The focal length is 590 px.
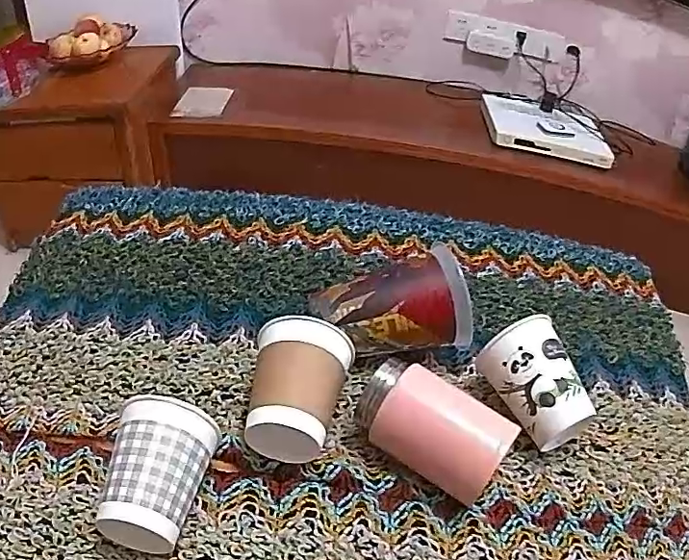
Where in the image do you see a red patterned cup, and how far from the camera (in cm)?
(398, 309), 44.2 cm

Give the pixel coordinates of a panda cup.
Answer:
[535,381]

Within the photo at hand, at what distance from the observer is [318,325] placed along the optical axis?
40.6 centimetres

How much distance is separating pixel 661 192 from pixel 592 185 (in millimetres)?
231

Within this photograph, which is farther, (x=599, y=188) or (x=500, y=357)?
(x=599, y=188)

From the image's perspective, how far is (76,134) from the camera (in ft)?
4.169

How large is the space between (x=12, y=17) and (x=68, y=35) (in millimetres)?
1933

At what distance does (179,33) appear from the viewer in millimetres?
1514

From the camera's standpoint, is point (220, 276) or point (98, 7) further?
point (98, 7)

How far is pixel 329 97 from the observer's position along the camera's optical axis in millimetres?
1525

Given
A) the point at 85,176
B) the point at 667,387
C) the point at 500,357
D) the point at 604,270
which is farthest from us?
the point at 85,176

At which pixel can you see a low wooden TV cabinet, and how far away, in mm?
(451, 153), 1378 mm

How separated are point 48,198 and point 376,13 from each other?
3.312ft

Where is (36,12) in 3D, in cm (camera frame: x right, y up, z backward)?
(-82.8, 83.0, -142.4)

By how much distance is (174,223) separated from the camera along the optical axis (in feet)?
1.946

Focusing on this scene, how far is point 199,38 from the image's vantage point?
5.323ft

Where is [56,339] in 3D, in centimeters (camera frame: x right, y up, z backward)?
(-24.7, -4.3, -46.7)

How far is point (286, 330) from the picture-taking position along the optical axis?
0.404 meters

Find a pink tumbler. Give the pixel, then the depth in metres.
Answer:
[437,429], 0.370 metres

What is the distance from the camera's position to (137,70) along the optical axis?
136.0 centimetres

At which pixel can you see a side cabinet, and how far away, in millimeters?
[57,134], 1269 millimeters

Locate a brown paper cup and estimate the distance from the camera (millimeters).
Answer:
[294, 386], 376 millimeters

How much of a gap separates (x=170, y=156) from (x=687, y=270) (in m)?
1.432
